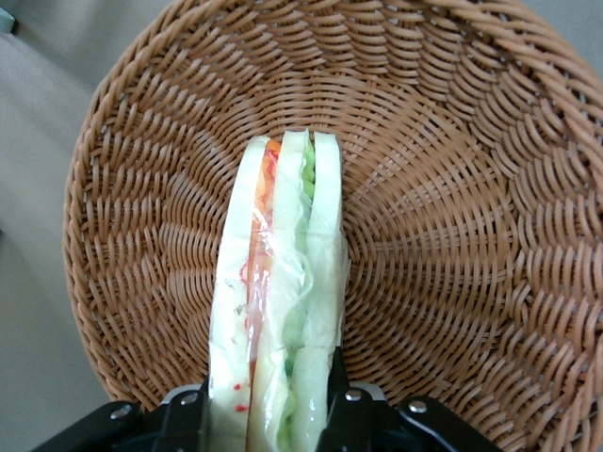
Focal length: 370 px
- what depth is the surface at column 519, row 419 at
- 17.2 centimetres
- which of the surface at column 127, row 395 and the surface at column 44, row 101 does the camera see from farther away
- the surface at column 44, row 101
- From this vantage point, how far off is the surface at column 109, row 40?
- 26.3 centimetres
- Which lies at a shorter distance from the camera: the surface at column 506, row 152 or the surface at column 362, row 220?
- the surface at column 506, row 152
